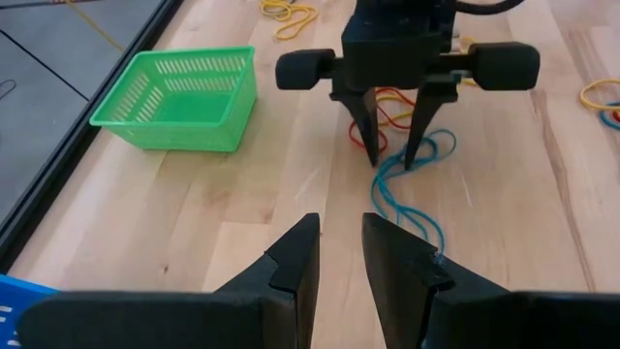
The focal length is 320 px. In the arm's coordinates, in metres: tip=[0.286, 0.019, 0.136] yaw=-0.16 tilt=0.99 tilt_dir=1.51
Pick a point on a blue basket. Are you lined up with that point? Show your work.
Blue basket: at (20, 292)
Going straight down, the gripper lands at: (359, 320)
Gap right in the image ≈ -0.244 m
Gap up in the image ≈ 0.018 m
Image right, in the arm's axes = (cos(yaw), sin(yaw)) = (cos(-0.16), sin(-0.16)) = (0.987, -0.159)
Image up, in the arm's axes = (-sin(yaw), cos(yaw)) = (0.159, 0.987)
Move = gap right * image right + gap up * image up = -0.244 * (0.987, -0.159) + 0.018 * (0.159, 0.987) = (-0.238, 0.057) m
Target = tip + move = (0.286, 0.019) + (-0.238, 0.057) = (0.048, 0.076) m
Length of the move = sqrt((-0.238)^2 + 0.057^2) = 0.245 m
Lined up (within 0.02 m)? 0.245 >= 0.02, so no
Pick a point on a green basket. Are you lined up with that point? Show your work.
Green basket: at (177, 103)
Going straight down, the gripper lands at: (359, 320)
Gap right in the image ≈ -0.200 m
Gap up in the image ≈ 0.254 m
Image right, in the arm's axes = (cos(yaw), sin(yaw)) = (cos(-0.16), sin(-0.16)) = (0.987, -0.159)
Image up, in the arm's axes = (-sin(yaw), cos(yaw)) = (0.159, 0.987)
Move = gap right * image right + gap up * image up = -0.200 * (0.987, -0.159) + 0.254 * (0.159, 0.987) = (-0.157, 0.282) m
Target = tip + move = (0.286, 0.019) + (-0.157, 0.282) = (0.129, 0.301) m
Length of the move = sqrt((-0.157)^2 + 0.282^2) = 0.323 m
Lined up (within 0.02 m)? 0.323 >= 0.02, so no
